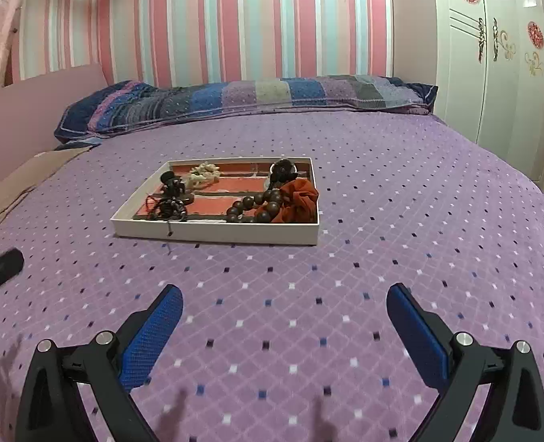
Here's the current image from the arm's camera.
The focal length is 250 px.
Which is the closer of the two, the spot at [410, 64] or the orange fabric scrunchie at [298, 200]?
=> the orange fabric scrunchie at [298, 200]
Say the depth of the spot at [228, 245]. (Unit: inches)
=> 13.3 inches
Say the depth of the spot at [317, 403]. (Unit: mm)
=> 158 millimetres
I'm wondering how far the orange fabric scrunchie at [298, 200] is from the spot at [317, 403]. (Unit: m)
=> 0.246 metres
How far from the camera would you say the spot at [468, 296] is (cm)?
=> 21.5 centimetres
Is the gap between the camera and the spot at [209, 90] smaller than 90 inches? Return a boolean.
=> true
